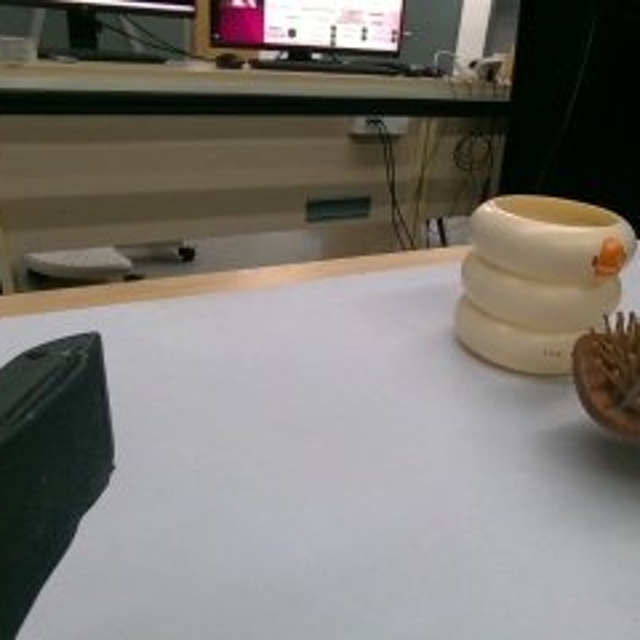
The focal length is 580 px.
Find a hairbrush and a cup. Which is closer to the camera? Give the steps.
Hairbrush: pixel (617, 382), depth ≈ 28.2 cm
Cup: pixel (540, 284), depth ≈ 35.0 cm
Depths: 28.2 < 35.0
Closer to the camera: hairbrush
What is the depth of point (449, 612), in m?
0.212
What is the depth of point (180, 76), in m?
1.349
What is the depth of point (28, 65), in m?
1.214
